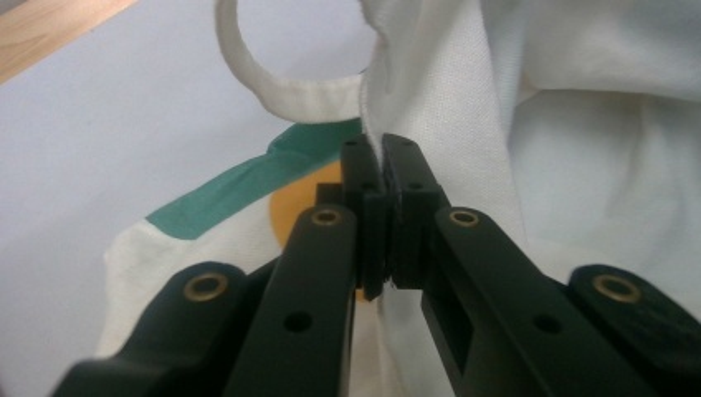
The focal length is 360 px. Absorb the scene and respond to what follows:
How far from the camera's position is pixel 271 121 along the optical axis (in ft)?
0.69

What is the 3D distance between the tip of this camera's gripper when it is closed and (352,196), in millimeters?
22

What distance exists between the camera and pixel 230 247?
0.16m

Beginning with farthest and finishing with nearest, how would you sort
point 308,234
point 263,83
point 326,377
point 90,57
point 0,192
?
point 90,57
point 0,192
point 263,83
point 308,234
point 326,377

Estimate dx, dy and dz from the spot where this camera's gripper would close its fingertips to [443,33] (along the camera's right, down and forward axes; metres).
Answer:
(0.028, -0.053, 0.017)

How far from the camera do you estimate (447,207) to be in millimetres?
83

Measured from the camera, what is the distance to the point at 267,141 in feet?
0.67

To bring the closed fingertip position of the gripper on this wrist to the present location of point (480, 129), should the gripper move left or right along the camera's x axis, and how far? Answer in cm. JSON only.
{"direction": "right", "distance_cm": 4.1}

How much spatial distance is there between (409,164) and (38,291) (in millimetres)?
190

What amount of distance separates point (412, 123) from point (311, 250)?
7.7 centimetres

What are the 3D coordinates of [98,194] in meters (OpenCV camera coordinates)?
(-0.136, -0.002, 0.192)

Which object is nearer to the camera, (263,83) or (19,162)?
(263,83)

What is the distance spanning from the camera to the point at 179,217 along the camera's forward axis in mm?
176

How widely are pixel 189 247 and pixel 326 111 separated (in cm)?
8.8

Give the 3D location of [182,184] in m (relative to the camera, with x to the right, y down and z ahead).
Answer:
(-0.091, -0.008, 0.193)

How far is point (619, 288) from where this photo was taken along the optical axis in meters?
0.06

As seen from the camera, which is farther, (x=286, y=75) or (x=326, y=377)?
(x=286, y=75)

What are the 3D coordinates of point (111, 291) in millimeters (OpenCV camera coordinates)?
(-112, 44, 167)

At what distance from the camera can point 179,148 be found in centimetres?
20.2

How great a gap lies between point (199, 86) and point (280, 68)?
5.1 cm

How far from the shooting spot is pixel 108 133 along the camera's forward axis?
208 mm

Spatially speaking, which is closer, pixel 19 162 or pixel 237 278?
pixel 237 278

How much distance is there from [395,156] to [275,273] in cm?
5.2

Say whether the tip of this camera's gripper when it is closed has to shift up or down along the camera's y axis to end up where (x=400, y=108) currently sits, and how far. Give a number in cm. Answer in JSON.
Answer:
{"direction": "up", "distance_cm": 2.8}

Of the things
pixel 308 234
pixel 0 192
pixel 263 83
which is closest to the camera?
pixel 308 234

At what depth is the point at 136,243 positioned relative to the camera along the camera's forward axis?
174 mm

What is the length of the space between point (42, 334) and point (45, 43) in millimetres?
217
